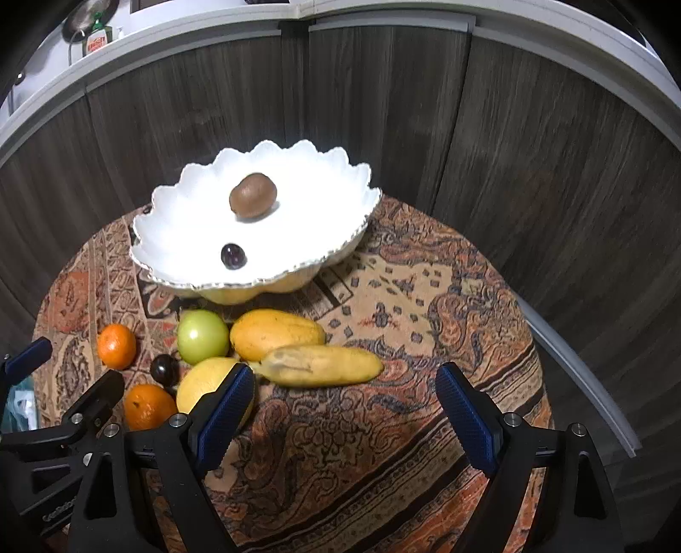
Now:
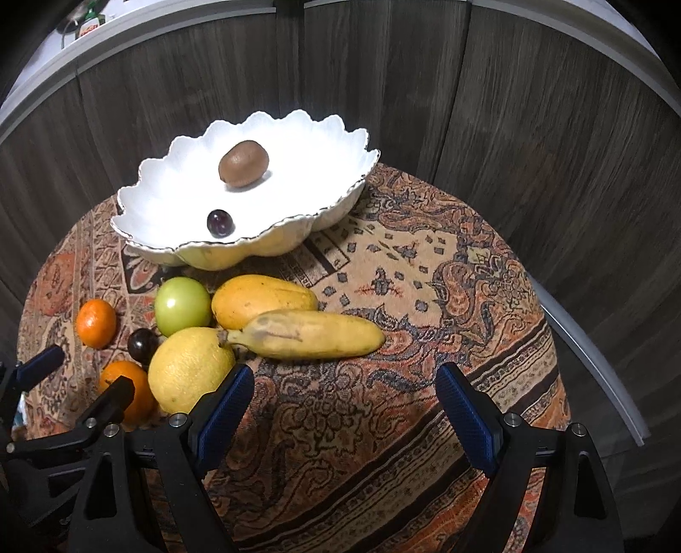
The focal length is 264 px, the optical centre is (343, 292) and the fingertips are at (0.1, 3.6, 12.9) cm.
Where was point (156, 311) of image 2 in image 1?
[179, 340]
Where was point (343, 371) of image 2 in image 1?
[347, 395]
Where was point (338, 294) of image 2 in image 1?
[342, 326]
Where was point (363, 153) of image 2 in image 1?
[366, 190]
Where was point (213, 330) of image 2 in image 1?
[234, 361]
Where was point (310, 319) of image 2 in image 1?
[319, 353]
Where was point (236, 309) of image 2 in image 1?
[253, 342]
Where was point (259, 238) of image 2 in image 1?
[274, 280]
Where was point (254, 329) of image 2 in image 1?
[271, 362]
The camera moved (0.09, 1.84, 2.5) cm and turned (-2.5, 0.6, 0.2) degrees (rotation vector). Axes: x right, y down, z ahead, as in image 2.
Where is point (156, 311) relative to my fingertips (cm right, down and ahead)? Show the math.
Same point in image 1: (179, 340)
Lens distortion: too large to triangulate
Depth ≈ 15.4 cm
Right of the camera ≈ -13.4 cm
Down from the camera ≈ 1.3 cm
From the fingertips = (right, down, depth) - fingertips = (-13.4, 1.3, 15.4) - (0.1, 3.6, 12.9) = (-13.5, -2.3, 2.5) cm
Between the fingers? no
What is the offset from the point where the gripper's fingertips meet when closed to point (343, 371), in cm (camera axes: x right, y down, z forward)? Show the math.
Same point in image 1: (347, 395)
Lens distortion: too large to triangulate
Depth ≈ 17.2 cm
Right of the camera ≈ 0.0 cm
Down from the camera ≈ 5.4 cm
From the fingertips = (right, down, depth) - fingertips = (0.0, 5.4, 17.2) - (0.1, 3.6, 12.9) = (-0.1, 1.8, 4.3) cm
Between the fingers? no
